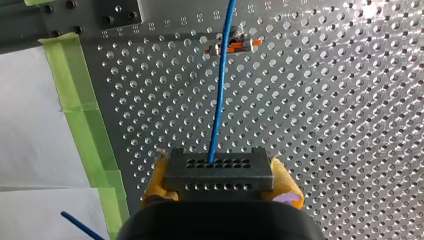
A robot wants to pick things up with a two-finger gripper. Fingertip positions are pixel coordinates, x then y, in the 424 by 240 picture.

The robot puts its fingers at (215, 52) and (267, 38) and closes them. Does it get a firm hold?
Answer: Yes

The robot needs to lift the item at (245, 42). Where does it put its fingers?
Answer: [[240, 23], [241, 66]]

